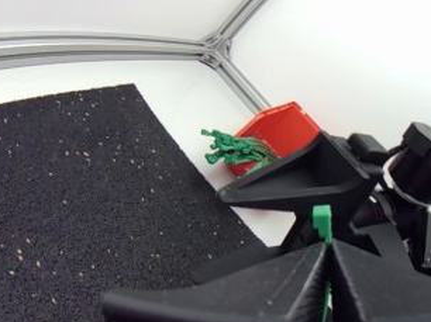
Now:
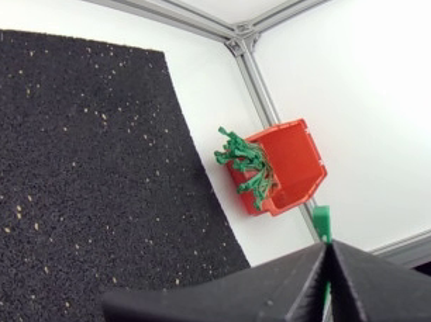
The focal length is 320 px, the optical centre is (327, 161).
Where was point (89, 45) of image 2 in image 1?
[58, 98]
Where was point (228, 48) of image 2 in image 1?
[205, 63]
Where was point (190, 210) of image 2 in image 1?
[196, 217]
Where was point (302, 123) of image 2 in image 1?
[294, 105]
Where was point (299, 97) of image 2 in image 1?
[288, 85]
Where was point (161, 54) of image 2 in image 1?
[131, 85]
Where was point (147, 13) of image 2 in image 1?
[109, 55]
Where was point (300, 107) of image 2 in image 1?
[292, 93]
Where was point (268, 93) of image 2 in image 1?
[256, 90]
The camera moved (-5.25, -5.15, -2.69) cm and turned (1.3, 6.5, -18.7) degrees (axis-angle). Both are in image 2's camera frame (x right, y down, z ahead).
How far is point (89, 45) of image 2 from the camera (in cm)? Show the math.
Same point in image 1: (58, 98)
Lens distortion: too large to triangulate
Depth by eye ≈ 30.5 cm
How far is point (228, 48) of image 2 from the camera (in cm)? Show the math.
Same point in image 1: (205, 63)
Lens distortion: too large to triangulate
Depth by eye ≈ 78.9 cm
